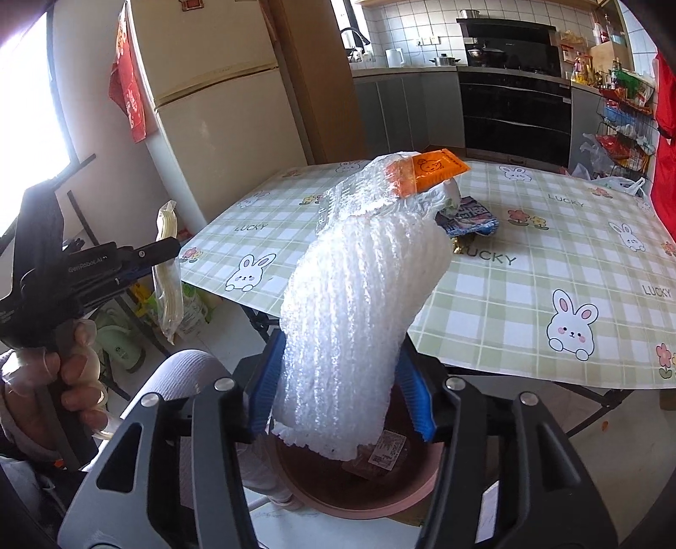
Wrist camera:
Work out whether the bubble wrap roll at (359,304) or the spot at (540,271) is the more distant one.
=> The spot at (540,271)
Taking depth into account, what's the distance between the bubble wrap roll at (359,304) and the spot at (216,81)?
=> Around 85.7 cm
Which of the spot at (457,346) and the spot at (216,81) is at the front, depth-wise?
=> The spot at (457,346)
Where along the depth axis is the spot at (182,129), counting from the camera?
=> Around 57.5 cm
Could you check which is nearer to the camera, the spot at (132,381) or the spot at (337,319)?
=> The spot at (337,319)
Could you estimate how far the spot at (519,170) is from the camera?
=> Around 50.6 cm
